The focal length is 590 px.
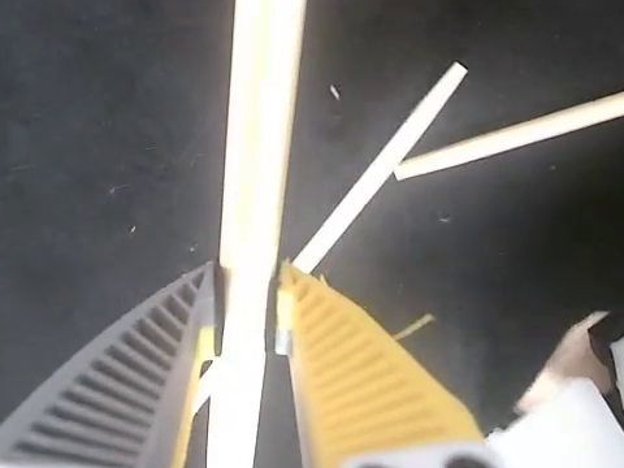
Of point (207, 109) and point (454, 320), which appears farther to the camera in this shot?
point (454, 320)

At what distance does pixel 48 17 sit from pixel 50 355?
0.404 ft

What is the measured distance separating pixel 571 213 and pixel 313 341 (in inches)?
4.33

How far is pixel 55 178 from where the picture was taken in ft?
0.609

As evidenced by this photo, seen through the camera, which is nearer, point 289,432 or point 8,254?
point 8,254

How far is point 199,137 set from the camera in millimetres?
177

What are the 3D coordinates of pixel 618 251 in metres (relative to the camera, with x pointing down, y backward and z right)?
(0.005, -0.187, 0.096)

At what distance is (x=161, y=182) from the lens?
0.606 feet

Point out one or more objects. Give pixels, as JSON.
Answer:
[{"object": "chopstick", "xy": [264, 113]}]

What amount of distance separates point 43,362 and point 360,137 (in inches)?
5.76

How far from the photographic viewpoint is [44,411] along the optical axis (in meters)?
0.086

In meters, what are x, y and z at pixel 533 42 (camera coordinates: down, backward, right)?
(-0.052, -0.160, 0.060)

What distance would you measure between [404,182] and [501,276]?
0.046 m

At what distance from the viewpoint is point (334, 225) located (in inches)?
7.41

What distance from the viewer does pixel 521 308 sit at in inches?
7.82

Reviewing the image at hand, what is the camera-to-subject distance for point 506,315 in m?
0.200

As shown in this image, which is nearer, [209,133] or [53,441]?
[53,441]

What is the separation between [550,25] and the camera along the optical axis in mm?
157
